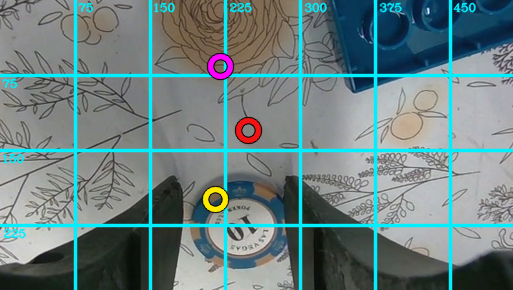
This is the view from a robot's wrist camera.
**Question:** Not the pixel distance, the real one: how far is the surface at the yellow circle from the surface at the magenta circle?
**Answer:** 51 mm.

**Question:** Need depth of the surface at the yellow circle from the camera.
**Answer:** 152 mm.

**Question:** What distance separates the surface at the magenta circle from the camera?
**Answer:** 134 mm.

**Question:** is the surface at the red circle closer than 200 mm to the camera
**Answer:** Yes.

